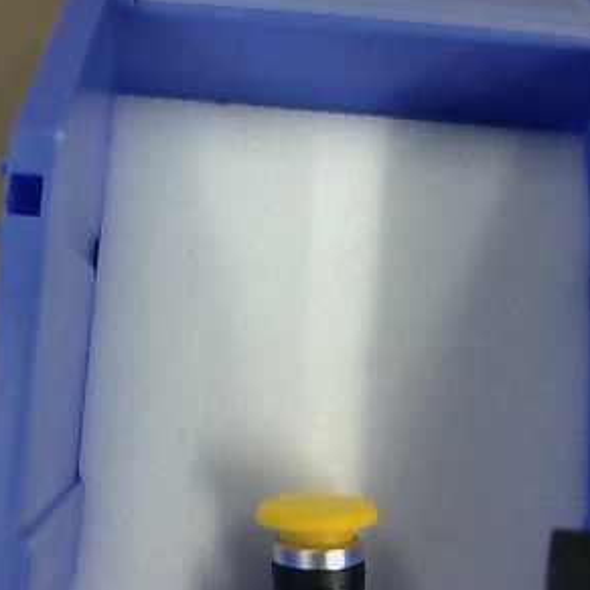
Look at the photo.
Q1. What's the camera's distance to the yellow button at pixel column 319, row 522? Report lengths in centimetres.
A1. 29.0 centimetres

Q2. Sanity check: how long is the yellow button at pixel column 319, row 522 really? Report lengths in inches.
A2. 1.4 inches

